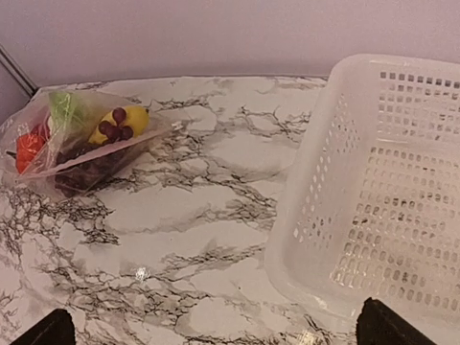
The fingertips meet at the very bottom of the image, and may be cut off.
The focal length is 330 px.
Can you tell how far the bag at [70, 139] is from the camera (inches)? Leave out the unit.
18.3
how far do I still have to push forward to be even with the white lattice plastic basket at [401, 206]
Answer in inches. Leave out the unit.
7.8
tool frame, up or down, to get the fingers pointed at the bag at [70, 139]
down
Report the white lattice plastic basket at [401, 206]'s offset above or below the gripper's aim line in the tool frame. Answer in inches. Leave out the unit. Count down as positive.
3.6
